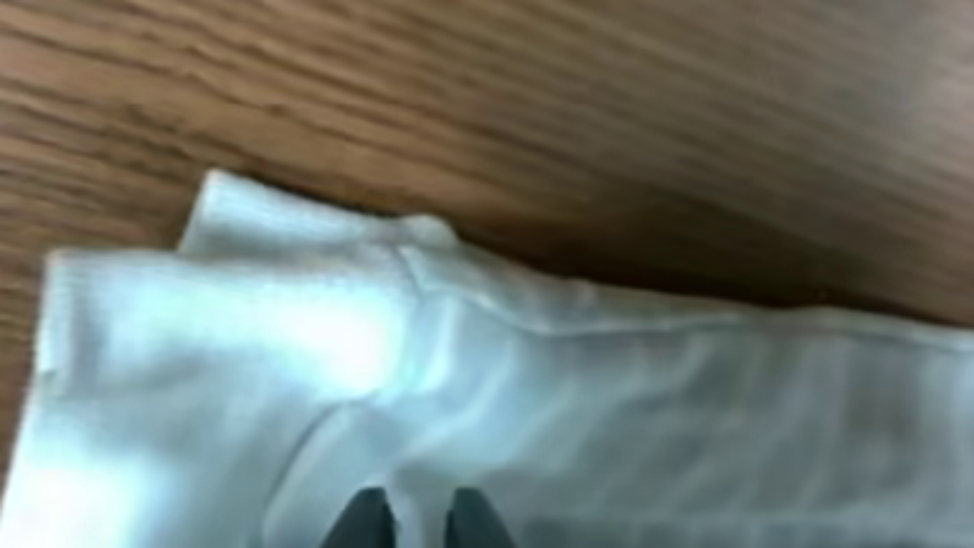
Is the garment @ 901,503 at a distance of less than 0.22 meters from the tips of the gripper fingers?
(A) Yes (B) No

A

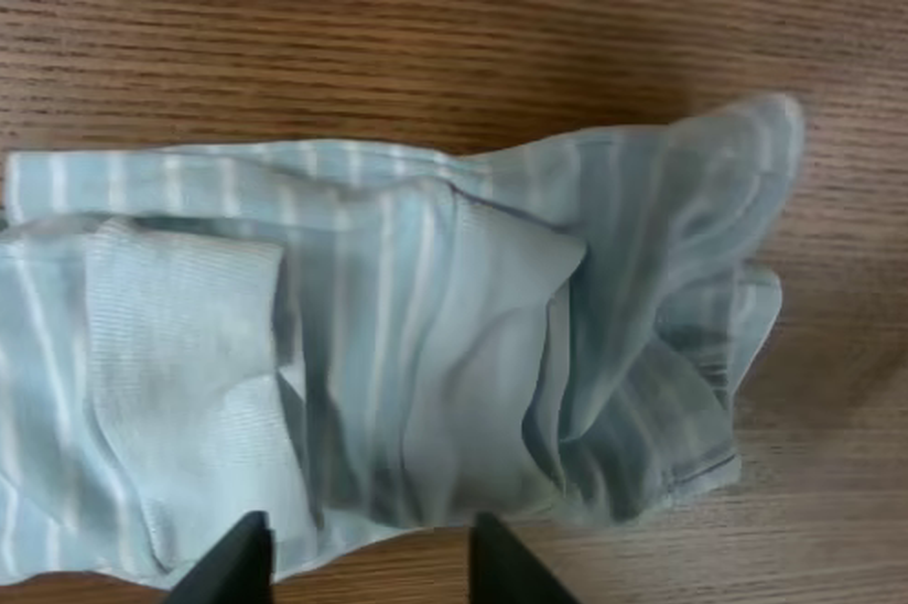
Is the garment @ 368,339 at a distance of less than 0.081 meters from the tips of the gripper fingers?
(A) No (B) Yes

B

